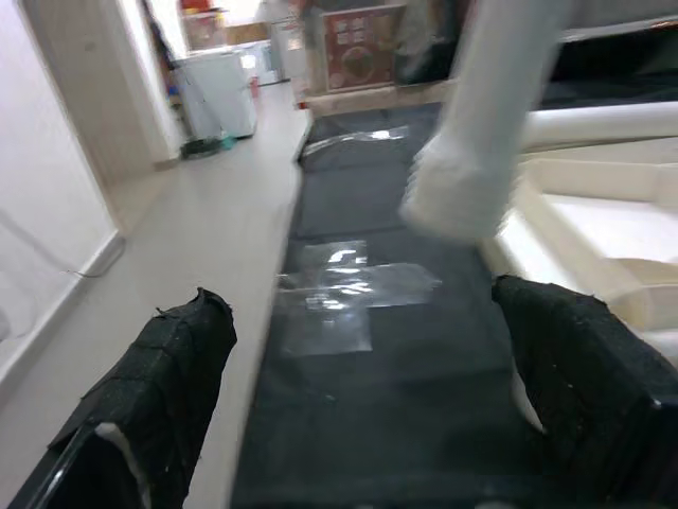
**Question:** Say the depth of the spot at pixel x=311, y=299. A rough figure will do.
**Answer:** About 35cm

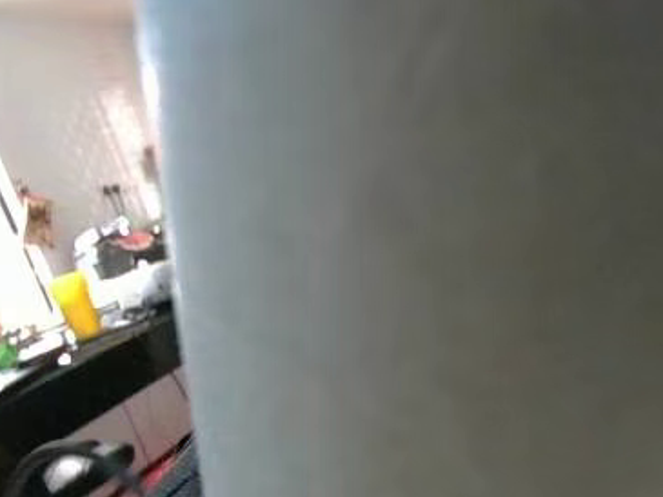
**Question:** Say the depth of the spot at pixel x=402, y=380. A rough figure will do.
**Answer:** About 5cm

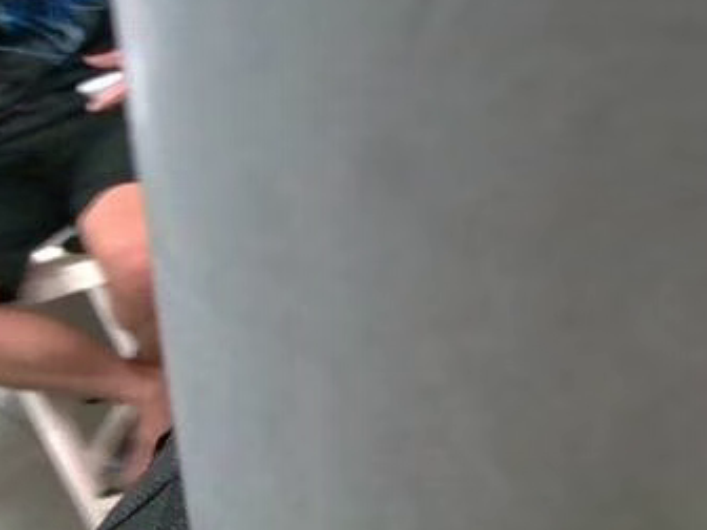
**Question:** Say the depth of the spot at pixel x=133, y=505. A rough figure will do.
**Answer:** About 8cm

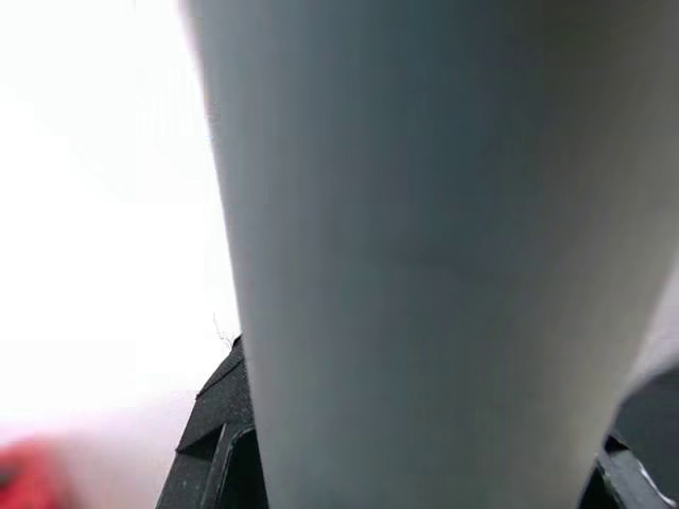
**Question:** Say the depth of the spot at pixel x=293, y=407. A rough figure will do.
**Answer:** About 6cm

